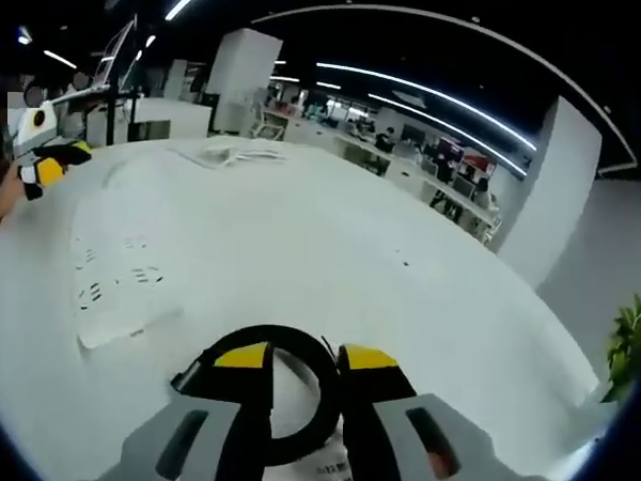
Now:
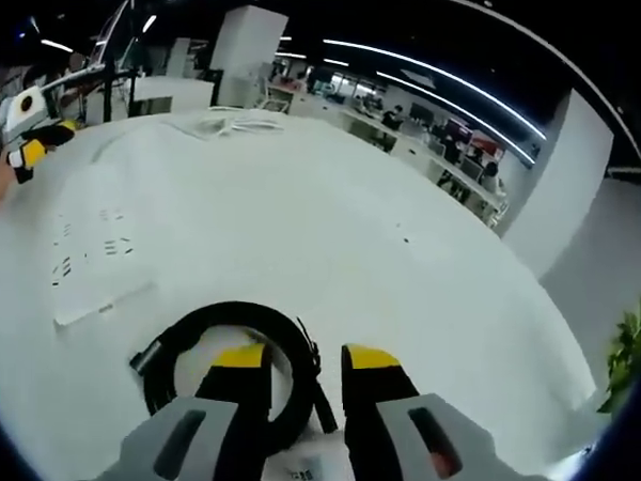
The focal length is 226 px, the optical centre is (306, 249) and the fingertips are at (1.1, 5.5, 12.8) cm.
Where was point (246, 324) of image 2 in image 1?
[275, 345]
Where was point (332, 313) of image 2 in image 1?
[348, 331]
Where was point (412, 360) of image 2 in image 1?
[421, 371]
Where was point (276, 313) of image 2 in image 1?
[304, 334]
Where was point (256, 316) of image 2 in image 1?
[284, 338]
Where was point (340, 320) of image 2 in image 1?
[355, 336]
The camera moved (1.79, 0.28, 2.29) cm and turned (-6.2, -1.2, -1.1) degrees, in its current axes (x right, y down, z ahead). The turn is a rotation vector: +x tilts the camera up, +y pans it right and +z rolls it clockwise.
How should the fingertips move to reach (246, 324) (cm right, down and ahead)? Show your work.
Same point in image 1: (275, 345)
Lens distortion: small
Corrected for the turn = (275, 345) rotated by (6.2, 1.2, 1.1) degrees = (279, 317)
Disparity in x = 279 - 246 = 33 px
Pixels from centre = 279 - 306 = -27 px
Depth = (focal length × move right - pixels from centre × move ahead) / disparity = (226 × 1.79 - (-27) × 2.29) / 33 = (404.54 - (-61.83)) / 33 = 466.37 / 33 = 14.1 cm
Right of the camera ≈ -4.1 cm
Down from the camera ≈ 5.1 cm
Offset = (right, down, depth) - fingertips = (-4.1, 5.1, 14.1) - (1.1, 5.5, 12.8) = (-5.2, -0.4, 1.3) cm
If I closed now, would that point be between the fingertips? no
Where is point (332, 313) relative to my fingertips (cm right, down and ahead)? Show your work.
Same point in image 1: (348, 331)
Lens distortion: too large to triangulate
Depth ≈ 17.4 cm
Right of the camera ≈ 2.1 cm
Down from the camera ≈ 5.1 cm
Offset = (right, down, depth) - fingertips = (2.1, 5.1, 17.4) - (1.1, 5.5, 12.8) = (1.0, -0.4, 4.6) cm
If I closed now, would that point be between the fingertips? no
